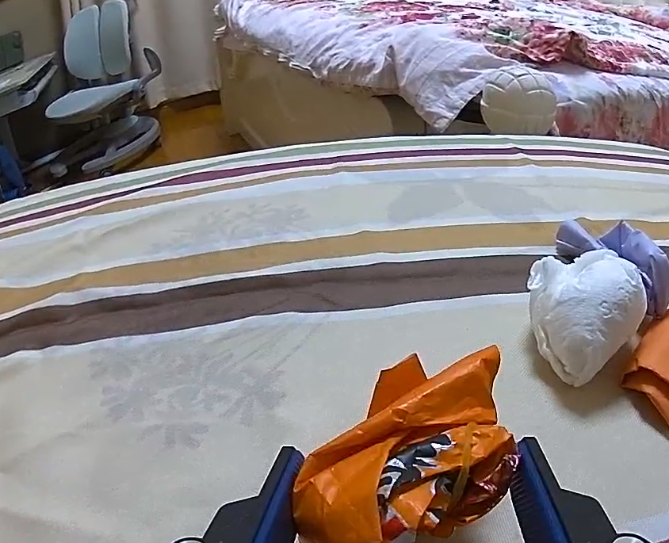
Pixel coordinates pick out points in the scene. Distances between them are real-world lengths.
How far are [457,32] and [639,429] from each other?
625mm

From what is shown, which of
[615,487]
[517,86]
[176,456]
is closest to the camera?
[615,487]

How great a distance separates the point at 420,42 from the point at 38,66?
6.309 feet

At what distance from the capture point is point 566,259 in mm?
221

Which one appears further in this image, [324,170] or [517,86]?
[517,86]

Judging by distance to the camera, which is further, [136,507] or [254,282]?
[254,282]

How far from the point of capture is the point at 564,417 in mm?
149

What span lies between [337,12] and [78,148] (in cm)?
172.0

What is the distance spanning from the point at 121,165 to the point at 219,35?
0.705 metres

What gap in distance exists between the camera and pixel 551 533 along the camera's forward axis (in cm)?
7.4

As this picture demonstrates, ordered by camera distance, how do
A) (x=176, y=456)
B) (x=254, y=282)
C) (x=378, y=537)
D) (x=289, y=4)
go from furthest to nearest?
(x=289, y=4), (x=254, y=282), (x=176, y=456), (x=378, y=537)

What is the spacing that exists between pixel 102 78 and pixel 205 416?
2.401 meters

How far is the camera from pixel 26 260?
272mm

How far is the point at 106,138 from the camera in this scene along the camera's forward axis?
2147mm

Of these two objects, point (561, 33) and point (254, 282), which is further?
point (561, 33)

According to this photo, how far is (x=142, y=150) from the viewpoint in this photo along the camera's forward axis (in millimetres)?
2065

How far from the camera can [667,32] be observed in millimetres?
1340

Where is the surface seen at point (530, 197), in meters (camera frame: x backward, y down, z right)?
(-0.273, -0.047, 0.116)

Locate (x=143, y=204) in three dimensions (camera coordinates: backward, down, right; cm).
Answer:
(-30.9, -4.8, -12.9)

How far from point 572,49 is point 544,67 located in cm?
6.5

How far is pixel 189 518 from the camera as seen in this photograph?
0.132 m

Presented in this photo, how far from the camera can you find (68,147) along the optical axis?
84.90 inches

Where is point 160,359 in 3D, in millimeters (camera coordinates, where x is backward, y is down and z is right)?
(-190, 34, -73)
